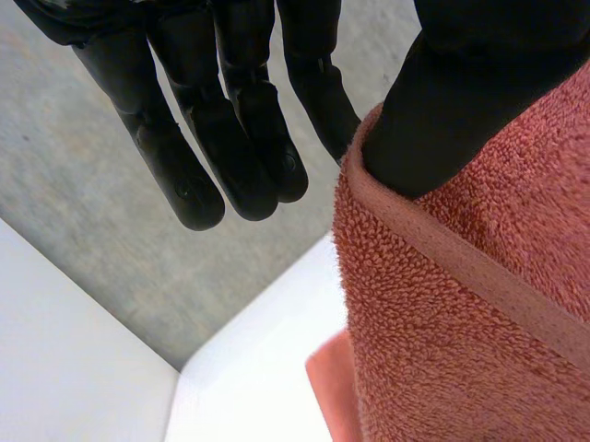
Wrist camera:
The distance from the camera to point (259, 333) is 55.4cm.
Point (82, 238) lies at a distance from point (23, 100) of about 23.9cm.
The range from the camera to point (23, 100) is 57.5cm.
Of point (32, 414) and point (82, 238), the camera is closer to point (32, 414).
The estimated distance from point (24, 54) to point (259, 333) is 57.2cm.
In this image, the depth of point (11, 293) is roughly 49.7cm.
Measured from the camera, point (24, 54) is 56.4cm away.
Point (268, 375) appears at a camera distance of 43.8cm.
